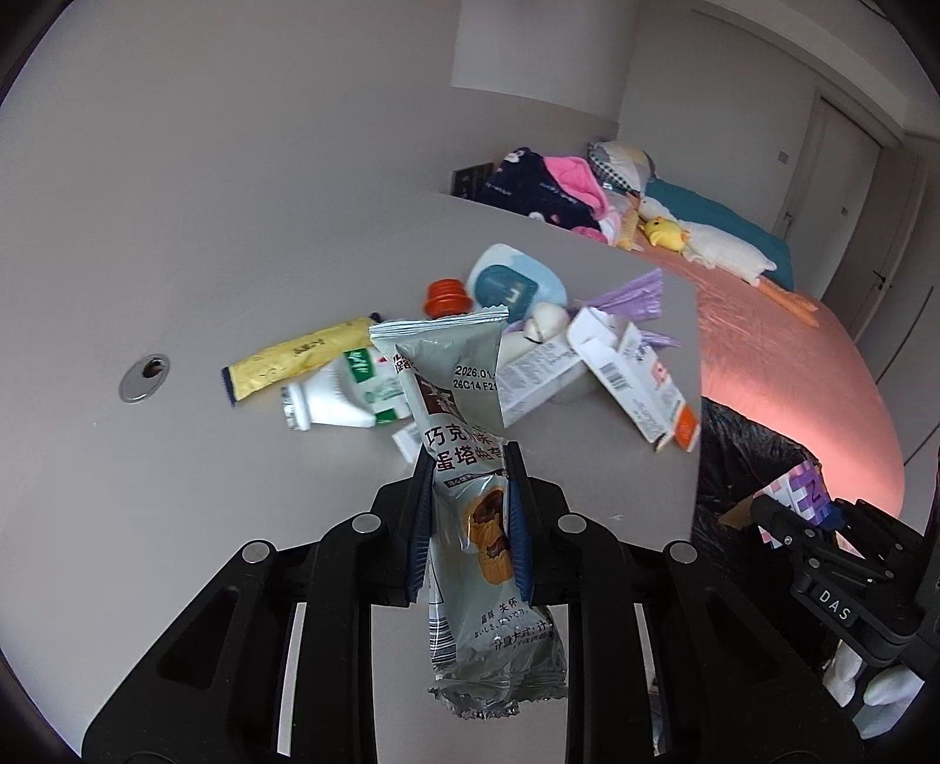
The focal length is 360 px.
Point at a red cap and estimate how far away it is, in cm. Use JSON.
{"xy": [448, 298], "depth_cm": 30.4}
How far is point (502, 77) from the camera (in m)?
0.60
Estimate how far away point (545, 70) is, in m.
0.75
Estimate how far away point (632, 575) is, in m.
0.07
